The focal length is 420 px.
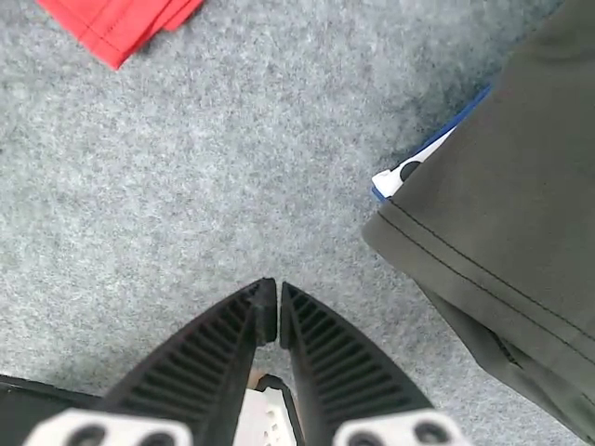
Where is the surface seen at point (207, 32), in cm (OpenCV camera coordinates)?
(-4.5, -8.8, 19.3)

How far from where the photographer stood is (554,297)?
15.5 centimetres

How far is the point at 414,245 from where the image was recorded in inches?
6.17

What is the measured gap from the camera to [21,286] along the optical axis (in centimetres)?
24.0

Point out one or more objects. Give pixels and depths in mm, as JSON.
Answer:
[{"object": "red shirt", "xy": [122, 22], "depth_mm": 174}, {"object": "dark shirt", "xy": [502, 205], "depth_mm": 152}]

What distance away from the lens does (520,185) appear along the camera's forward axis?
15.1cm

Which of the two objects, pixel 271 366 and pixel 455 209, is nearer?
pixel 455 209

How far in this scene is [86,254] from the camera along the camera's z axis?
0.233m

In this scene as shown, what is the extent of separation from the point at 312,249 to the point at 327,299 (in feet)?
0.110

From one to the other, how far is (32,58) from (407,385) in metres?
0.215

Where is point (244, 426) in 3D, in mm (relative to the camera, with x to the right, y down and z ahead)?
(-38, 123, 255)

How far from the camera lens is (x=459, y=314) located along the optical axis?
17.3 centimetres

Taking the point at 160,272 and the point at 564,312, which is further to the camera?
the point at 160,272

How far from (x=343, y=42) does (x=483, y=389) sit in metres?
0.228

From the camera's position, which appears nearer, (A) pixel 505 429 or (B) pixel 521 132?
(B) pixel 521 132

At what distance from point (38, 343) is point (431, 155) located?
0.250m

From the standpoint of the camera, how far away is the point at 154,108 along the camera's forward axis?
0.672ft

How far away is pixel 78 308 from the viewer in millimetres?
246
